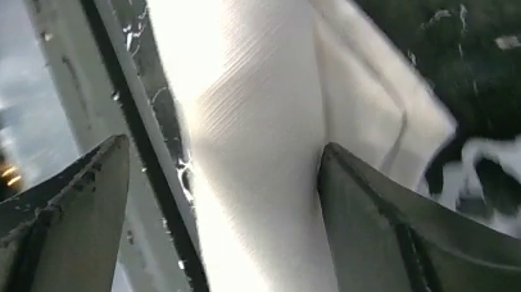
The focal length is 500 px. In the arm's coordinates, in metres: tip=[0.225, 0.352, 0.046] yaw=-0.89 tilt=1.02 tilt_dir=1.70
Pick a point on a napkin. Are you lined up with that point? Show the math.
Napkin: at (239, 91)
Where the gripper would land, going straight down: (218, 150)
Gap right in the image ≈ 0.005 m
Gap up in the image ≈ 0.020 m
Image right, in the arm's axes = (cos(yaw), sin(yaw)) = (cos(-0.89), sin(-0.89)) = (0.629, -0.777)
Image up, in the arm's axes = (-sin(yaw), cos(yaw)) = (0.777, 0.629)
Move = gap right × image right + gap up × image up = 0.005 × (0.629, -0.777) + 0.020 × (0.777, 0.629) = (0.019, 0.009) m
Goal = tip + move = (0.225, 0.352) + (0.019, 0.009) = (0.244, 0.361) m
Distance to move = √(0.019² + 0.009²) = 0.021 m
Lined up (within 0.02 m)? 0.021 ≥ 0.02, so no
